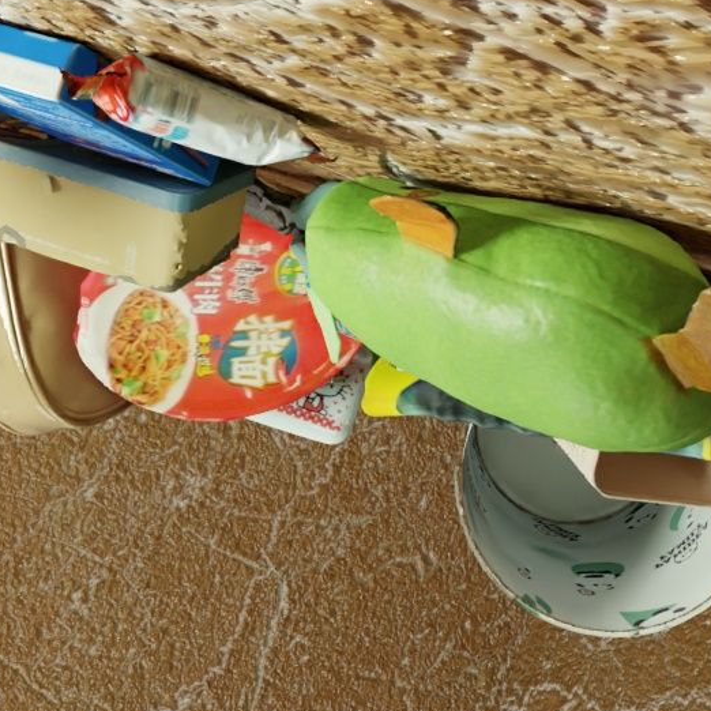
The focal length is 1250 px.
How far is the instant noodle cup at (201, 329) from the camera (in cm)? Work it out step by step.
Endpoints: (80, 358), (305, 274)
Real size ≈ 15.8 cm
Size in pixels = √((305 − 80)² + (358 − 274)²) = 240 px
Depth = focal length × real size ÷ size in pixels = 1250 × 15.8 ÷ 240 = 82.3 cm
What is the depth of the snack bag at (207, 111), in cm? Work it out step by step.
Endpoints: (93, 74), (307, 158)
Real size ≈ 8.5 cm
Size in pixels = √((307 − 93)² + (158 − 74)²) = 230 px
Depth = focal length × real size ÷ size in pixels = 1250 × 8.5 ÷ 230 = 46.2 cm
